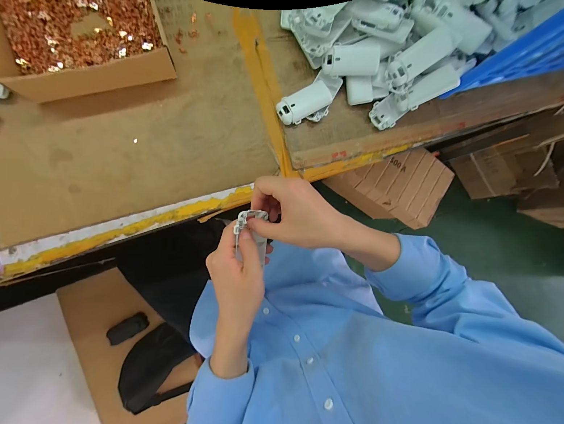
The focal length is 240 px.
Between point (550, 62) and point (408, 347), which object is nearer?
point (408, 347)

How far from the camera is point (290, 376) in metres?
0.339

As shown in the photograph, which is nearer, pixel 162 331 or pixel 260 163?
pixel 260 163

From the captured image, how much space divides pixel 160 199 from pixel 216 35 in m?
0.288

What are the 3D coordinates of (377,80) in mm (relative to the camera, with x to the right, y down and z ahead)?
(164, -227, 418)

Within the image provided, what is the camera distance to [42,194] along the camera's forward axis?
35.6cm

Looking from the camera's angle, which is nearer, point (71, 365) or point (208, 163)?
point (208, 163)

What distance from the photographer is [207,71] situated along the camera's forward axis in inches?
15.75

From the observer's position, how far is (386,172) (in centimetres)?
91.6

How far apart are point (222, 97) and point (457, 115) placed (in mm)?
457

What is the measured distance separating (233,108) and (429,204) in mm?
851

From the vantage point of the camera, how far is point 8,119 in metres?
0.349

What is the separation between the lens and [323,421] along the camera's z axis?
0.251 meters

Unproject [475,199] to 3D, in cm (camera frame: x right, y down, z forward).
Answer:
(103.9, -6.5, 129.9)

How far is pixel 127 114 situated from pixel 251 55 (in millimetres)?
223

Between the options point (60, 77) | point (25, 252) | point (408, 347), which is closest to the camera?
point (408, 347)

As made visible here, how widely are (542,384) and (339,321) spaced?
10.12 inches

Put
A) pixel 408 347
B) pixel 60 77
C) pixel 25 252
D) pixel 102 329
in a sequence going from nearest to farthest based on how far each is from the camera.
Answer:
pixel 408 347 → pixel 60 77 → pixel 25 252 → pixel 102 329

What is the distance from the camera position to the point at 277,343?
1.404 ft

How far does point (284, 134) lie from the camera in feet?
1.370

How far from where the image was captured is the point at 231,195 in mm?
402

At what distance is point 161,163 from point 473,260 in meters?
1.617

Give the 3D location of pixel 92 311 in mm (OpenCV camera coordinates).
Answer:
(-565, 296, 721)
